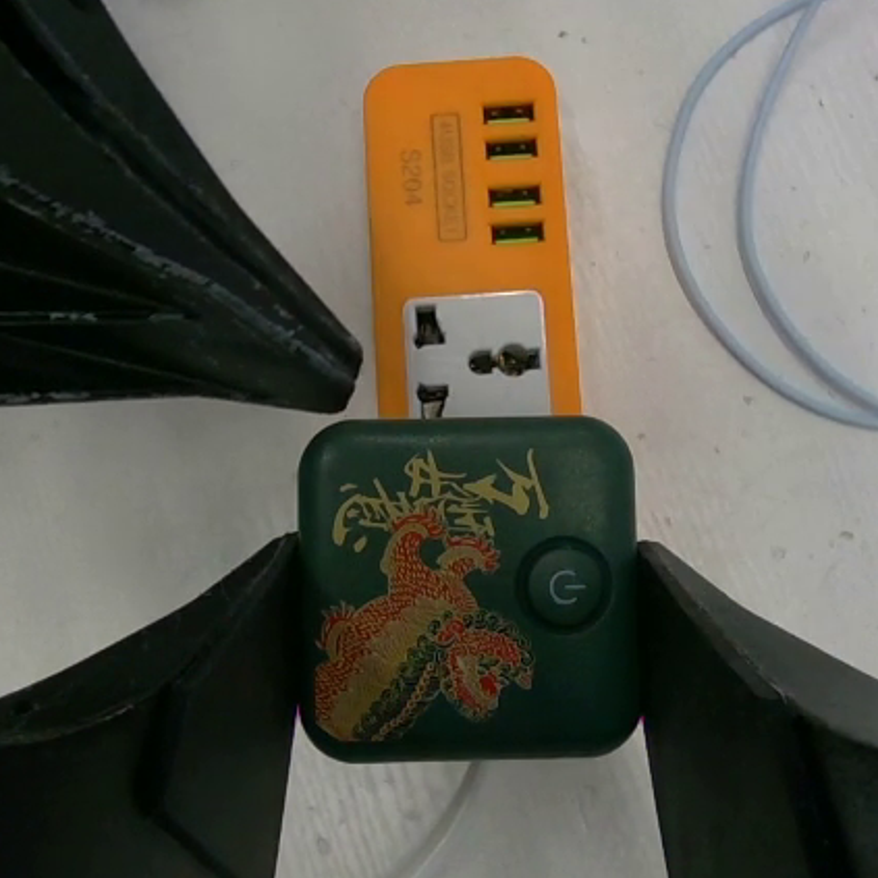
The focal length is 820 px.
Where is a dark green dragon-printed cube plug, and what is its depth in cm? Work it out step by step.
Location: (470, 627)
Edge pixels: (464, 419), (471, 758)
Size in pixels = sqrt((471 - 464)^2 + (758 - 419)^2) = 339 px
Physical size: about 5.4 cm
Distance from the camera = focal length * physical size / size in pixels = 820 * 5.4 / 339 = 13.1 cm
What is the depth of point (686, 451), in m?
0.221
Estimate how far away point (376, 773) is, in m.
0.216
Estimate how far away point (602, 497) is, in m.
0.133
